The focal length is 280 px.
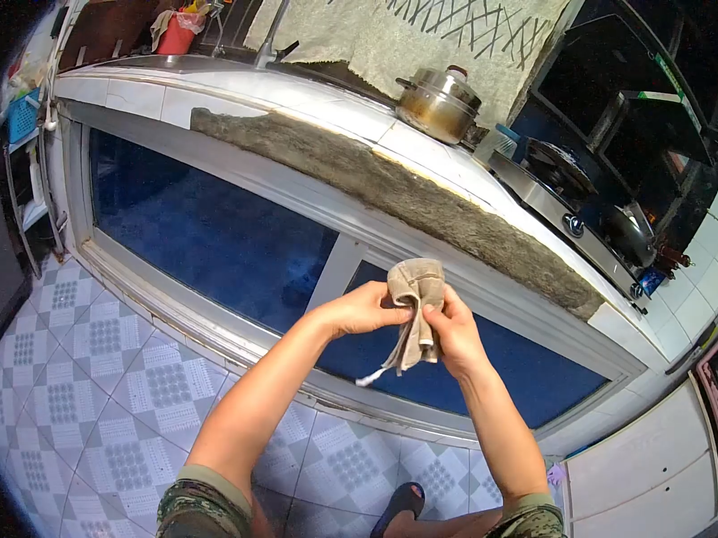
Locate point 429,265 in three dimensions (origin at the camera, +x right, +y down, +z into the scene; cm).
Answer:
(9.3, -0.5, 35.9)

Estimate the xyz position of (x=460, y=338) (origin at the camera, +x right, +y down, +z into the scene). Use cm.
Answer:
(12.5, 8.6, 31.8)

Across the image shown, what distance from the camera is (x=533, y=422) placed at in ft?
2.481

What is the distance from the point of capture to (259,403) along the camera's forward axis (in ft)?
0.809

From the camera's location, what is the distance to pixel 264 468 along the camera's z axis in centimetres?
58.3

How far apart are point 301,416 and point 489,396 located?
2.117ft

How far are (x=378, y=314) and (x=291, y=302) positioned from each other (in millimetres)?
385

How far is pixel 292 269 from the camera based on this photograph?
2.063ft

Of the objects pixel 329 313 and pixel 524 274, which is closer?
pixel 329 313

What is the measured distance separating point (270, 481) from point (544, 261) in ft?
2.709

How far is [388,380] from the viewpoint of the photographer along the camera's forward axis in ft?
2.364

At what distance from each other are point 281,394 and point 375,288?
0.176 metres

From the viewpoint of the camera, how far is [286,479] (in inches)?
22.84

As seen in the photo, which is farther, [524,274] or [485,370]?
[524,274]

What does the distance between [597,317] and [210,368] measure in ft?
3.445

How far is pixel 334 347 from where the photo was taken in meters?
0.688

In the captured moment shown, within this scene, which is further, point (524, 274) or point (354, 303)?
point (524, 274)

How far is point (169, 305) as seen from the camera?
705 millimetres

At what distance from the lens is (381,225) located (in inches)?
16.58

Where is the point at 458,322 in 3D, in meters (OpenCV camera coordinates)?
(0.124, 0.067, 0.328)

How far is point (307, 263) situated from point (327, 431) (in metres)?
0.537
